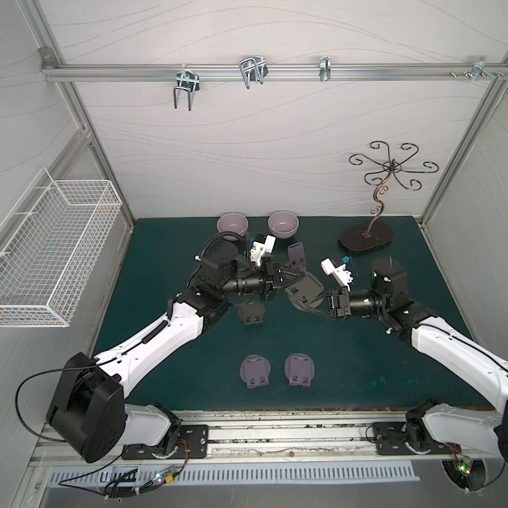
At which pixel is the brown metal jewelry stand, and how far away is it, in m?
(365, 237), 1.168 m
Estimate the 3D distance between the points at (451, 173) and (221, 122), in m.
0.80
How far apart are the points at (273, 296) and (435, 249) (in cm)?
84.1
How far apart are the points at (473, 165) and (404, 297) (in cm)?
65.9
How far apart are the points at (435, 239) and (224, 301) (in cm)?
100.0
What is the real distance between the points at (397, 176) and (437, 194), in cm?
34.0
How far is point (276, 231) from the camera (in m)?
1.14
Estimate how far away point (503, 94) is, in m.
0.87
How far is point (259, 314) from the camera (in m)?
0.97
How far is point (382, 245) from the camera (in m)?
1.14
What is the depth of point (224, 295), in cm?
61.5
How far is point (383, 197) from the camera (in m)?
1.02
